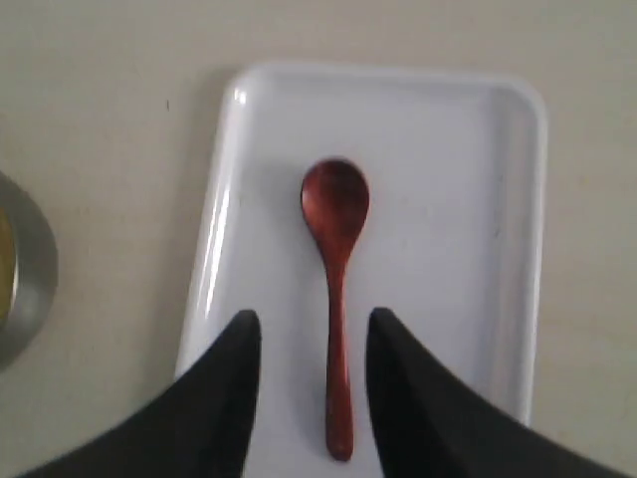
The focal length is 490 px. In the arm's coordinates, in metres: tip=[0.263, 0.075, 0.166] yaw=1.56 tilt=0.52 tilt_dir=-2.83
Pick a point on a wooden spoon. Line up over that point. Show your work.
Wooden spoon: at (334, 193)
Where the gripper would land: (361, 312)
Error right in the picture ≈ -0.016 m
Error up in the picture ≈ 0.068 m
Picture right, in the arm's axes = (cos(yaw), sin(yaw)) = (cos(1.56), sin(1.56)) = (0.011, 1.000)
Picture up, in the arm's axes = (-sin(yaw), cos(yaw)) = (-1.000, 0.011)
Move = error right × picture right + error up × picture up = -0.016 × (0.011, 1.000) + 0.068 × (-1.000, 0.011) = (-0.068, -0.015) m
Target = tip + move = (0.263, 0.075) + (-0.068, -0.015) = (0.195, 0.060) m
Length of the move = √((-0.068)² + (-0.015)²) = 0.070 m
Lined up already (within 0.02 m)? 0.070 ≥ 0.02, so no
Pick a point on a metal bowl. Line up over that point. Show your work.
Metal bowl: at (32, 234)
Where the gripper would land: (361, 312)
Error right in the picture ≈ -0.169 m
Error up in the picture ≈ 0.038 m
Picture right, in the arm's axes = (cos(yaw), sin(yaw)) = (cos(1.56), sin(1.56)) = (0.011, 1.000)
Picture up, in the arm's axes = (-sin(yaw), cos(yaw)) = (-1.000, 0.011)
Move = error right × picture right + error up × picture up = -0.169 × (0.011, 1.000) + 0.038 × (-1.000, 0.011) = (-0.040, -0.169) m
Target = tip + move = (0.263, 0.075) + (-0.040, -0.169) = (0.223, -0.094) m
Length of the move = √((-0.040)² + (-0.169)²) = 0.174 m
Lined up already (within 0.02 m)? 0.174 ≥ 0.02, so no
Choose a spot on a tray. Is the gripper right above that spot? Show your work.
Tray: at (448, 146)
Where the gripper would land: (361, 312)
Error right in the picture ≈ 0.051 m
Error up in the picture ≈ 0.101 m
Picture right, in the arm's axes = (cos(yaw), sin(yaw)) = (cos(1.56), sin(1.56)) = (0.011, 1.000)
Picture up, in the arm's axes = (-sin(yaw), cos(yaw)) = (-1.000, 0.011)
Move = error right × picture right + error up × picture up = 0.051 × (0.011, 1.000) + 0.101 × (-1.000, 0.011) = (-0.100, 0.052) m
Target = tip + move = (0.263, 0.075) + (-0.100, 0.052) = (0.163, 0.127) m
Length of the move = √((-0.100)² + 0.052²) = 0.113 m
Lined up (within 0.02 m)? 0.113 ≥ 0.02, so no
